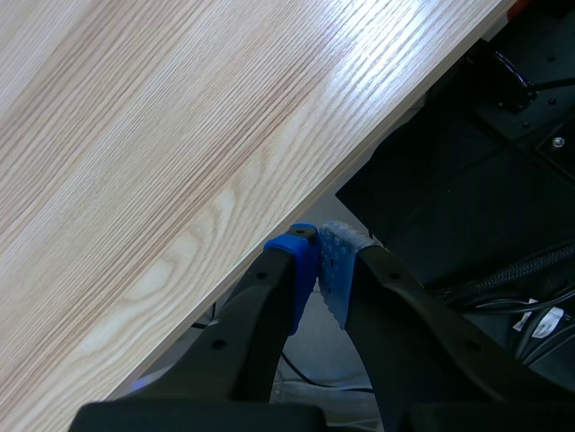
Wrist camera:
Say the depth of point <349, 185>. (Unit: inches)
Approximately 16.0 inches
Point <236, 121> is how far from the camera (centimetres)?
Approximately 18.9 centimetres
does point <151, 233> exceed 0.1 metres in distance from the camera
Yep
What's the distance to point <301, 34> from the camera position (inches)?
Approximately 7.1 inches
